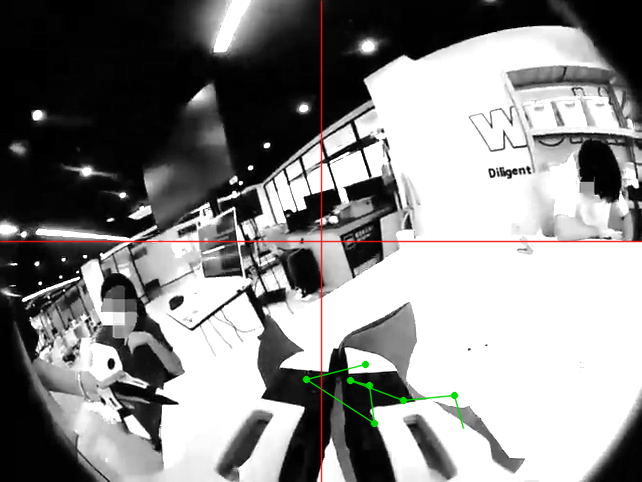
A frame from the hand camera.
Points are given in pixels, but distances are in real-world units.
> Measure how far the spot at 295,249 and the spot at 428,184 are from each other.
6.0 feet
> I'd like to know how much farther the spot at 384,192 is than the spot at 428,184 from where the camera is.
1.2 feet
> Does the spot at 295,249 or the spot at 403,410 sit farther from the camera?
The spot at 295,249
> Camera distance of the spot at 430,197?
7.2 feet
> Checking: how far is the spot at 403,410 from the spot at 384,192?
8.8 feet
